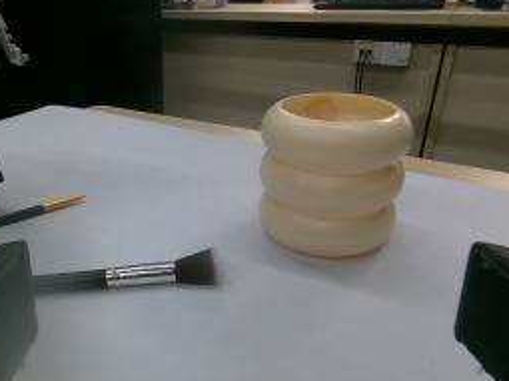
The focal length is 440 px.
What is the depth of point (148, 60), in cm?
144.1
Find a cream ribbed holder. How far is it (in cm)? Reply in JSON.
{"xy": [336, 134], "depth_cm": 26.7}
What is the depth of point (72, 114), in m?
0.671
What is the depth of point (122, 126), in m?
0.610
